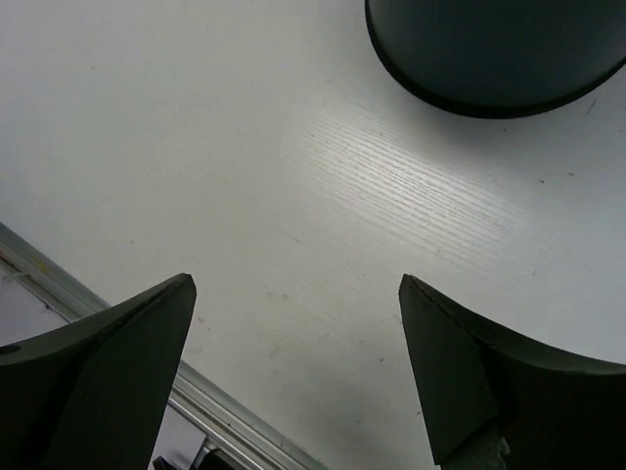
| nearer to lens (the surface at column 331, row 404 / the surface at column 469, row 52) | the surface at column 469, row 52 |
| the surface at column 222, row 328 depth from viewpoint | 35.8 centimetres |
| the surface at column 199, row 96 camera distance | 38.1 centimetres |
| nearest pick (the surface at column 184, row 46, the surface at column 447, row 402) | the surface at column 447, row 402 |
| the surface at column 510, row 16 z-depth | 20.5 centimetres |
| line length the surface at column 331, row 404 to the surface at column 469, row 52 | 28.9 centimetres |
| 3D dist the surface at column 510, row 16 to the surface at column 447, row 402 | 20.8 centimetres |
